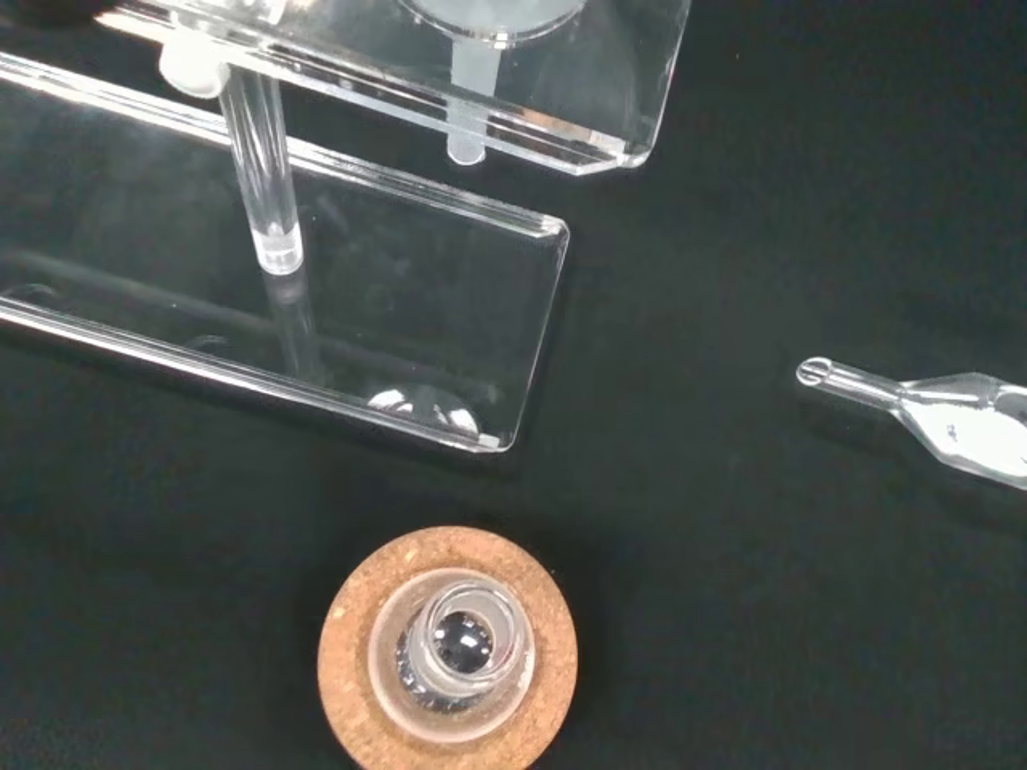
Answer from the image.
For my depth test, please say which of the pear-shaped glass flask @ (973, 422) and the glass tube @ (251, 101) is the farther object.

the pear-shaped glass flask

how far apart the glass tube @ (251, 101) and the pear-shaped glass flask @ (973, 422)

0.272 m

